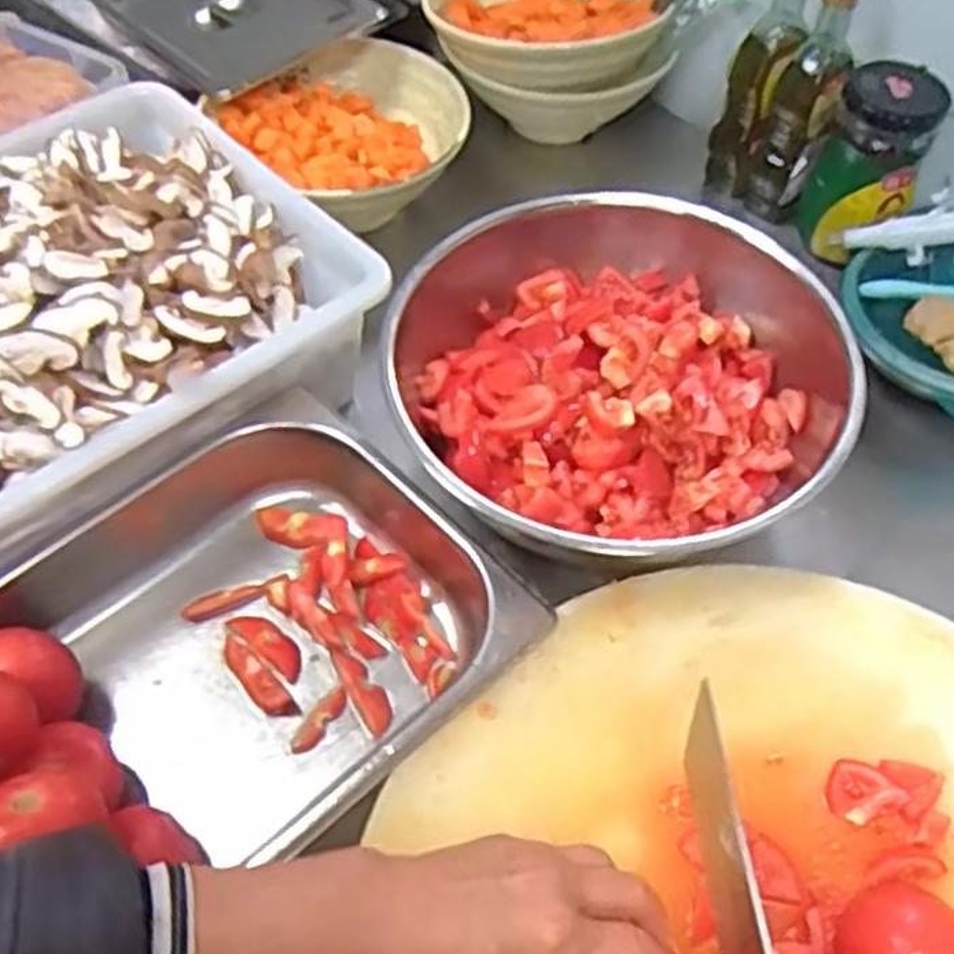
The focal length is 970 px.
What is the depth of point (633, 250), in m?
0.623
